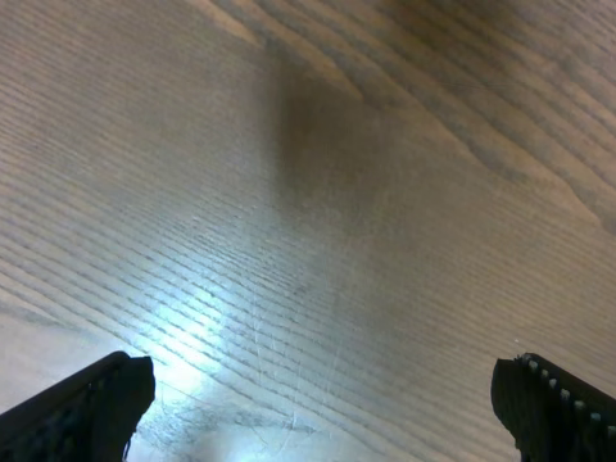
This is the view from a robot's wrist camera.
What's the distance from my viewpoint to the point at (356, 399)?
Roughly 24.3cm from the viewpoint.

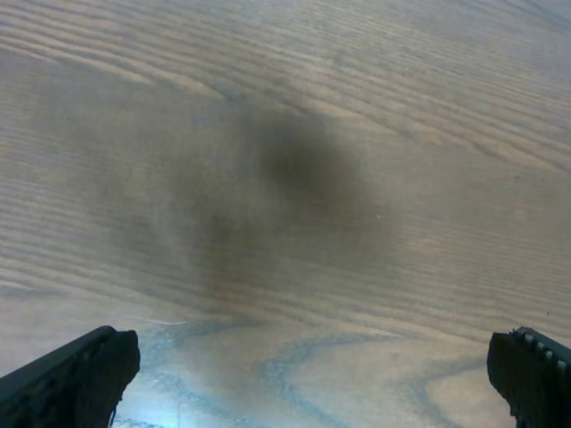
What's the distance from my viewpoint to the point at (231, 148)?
Roughly 32.9cm from the viewpoint.

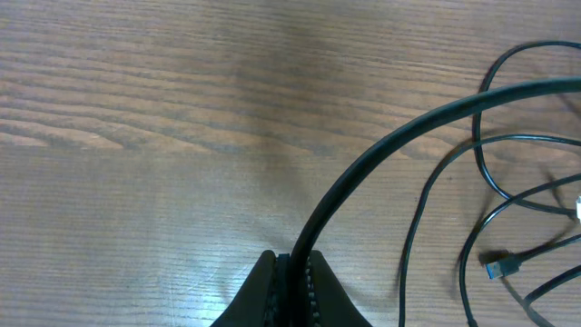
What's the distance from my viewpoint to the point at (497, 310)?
Roughly 25.7cm from the viewpoint.

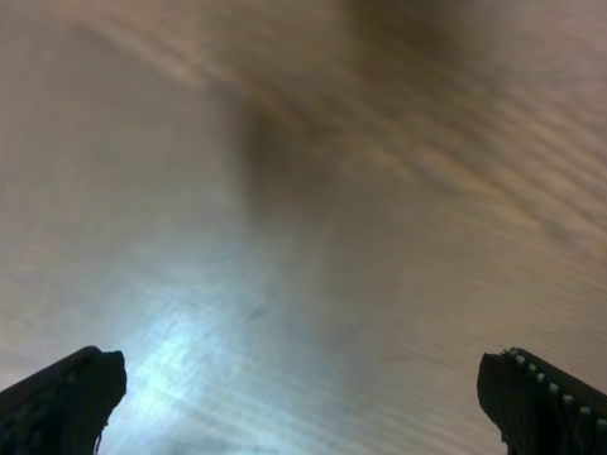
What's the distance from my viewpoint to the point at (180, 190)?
Roughly 23.0cm from the viewpoint.

